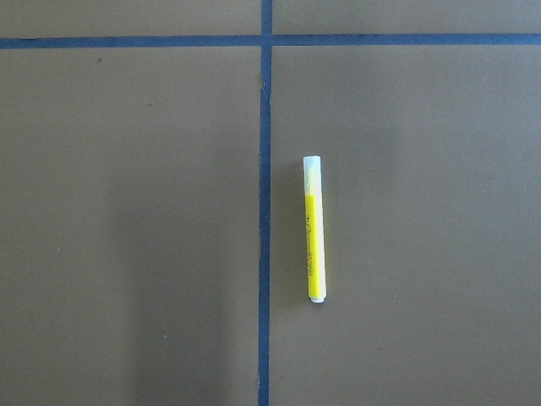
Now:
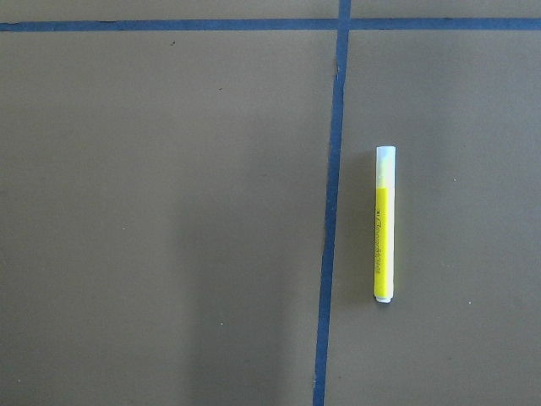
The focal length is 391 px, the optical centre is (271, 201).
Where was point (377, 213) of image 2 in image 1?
[307, 219]
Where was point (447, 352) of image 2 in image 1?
[377, 343]
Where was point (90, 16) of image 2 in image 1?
[9, 33]
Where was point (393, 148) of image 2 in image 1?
[318, 157]
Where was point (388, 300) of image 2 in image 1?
[322, 300]
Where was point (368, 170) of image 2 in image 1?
[297, 179]
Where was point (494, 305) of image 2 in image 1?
[416, 297]
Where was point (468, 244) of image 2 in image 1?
[390, 242]
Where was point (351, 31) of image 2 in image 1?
[273, 47]
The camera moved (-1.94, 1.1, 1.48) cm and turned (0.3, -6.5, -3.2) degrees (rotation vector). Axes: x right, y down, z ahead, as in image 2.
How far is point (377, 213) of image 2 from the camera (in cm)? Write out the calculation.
In image 1: (307, 219)
Lens distortion: small
Without the rotation = (307, 219) rotated by (-0.3, 6.5, 3.2) degrees = (351, 225)
Shift in x = 351 − 377 = -26 px
Pixels from centre = 351 − 271 = 80 px
Depth = (focal length × move right − pixels from centre × move ahead) / shift = (391 × (-1.94) − 80 × 1.48) / (-26) = (-758.54 − 118.4) / (-26) = -876.94 / (-26) = 33.7 cm
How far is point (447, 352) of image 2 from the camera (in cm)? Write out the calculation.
In image 1: (377, 343)
Lens distortion: small
Without the rotation = (377, 343) rotated by (-0.3, 6.5, 3.2) degrees = (418, 358)
Shift in x = 418 − 447 = -29 px
Pixels from centre = 418 − 271 = 147 px
Depth = (focal length × move right − pixels from centre × move ahead) / shift = (391 × (-1.94) − 147 × 1.48) / (-29) = (-758.54 − 217.56) / (-29) = -976.1 / (-29) = 33.7 cm
